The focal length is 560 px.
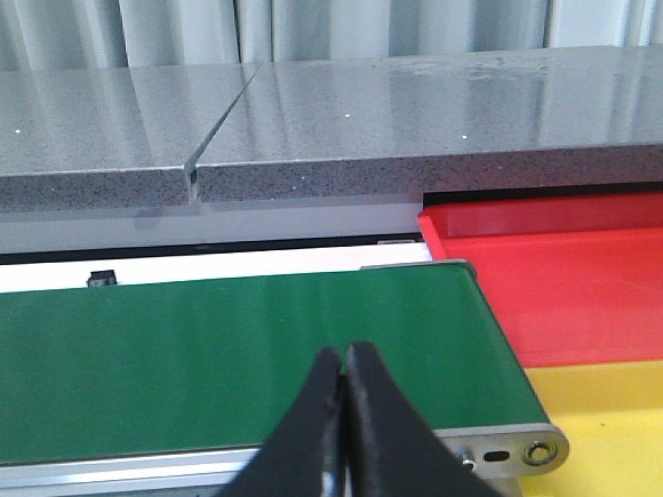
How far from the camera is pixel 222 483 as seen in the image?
247 mm

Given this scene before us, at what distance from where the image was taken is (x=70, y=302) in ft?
1.163

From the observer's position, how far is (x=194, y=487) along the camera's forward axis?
24.9 cm

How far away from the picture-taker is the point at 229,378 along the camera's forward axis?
0.936 ft

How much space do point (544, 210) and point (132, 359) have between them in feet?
1.287

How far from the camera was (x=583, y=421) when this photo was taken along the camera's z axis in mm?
327

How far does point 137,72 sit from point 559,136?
73.6 cm

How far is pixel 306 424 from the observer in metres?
0.084

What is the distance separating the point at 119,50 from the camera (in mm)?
1059

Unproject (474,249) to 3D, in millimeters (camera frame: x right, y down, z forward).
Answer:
(135, 1, 524)

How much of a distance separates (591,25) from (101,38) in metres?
0.872

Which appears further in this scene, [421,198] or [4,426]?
[421,198]

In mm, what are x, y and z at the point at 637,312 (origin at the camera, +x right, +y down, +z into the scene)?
(236, 49, 431)

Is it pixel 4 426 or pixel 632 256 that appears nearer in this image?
pixel 4 426

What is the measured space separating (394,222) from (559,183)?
155 mm

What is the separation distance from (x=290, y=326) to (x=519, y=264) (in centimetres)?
26.2

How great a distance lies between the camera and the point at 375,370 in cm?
10.0

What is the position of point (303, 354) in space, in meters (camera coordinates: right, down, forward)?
(-0.015, 0.056, 0.298)

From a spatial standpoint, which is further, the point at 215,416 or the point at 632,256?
the point at 632,256

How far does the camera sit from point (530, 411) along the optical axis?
25.1cm

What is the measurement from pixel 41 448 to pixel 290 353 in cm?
11.9

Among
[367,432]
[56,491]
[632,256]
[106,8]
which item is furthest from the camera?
[106,8]

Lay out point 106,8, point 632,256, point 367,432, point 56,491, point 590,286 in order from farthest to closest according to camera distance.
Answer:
point 106,8 > point 632,256 > point 590,286 > point 56,491 > point 367,432
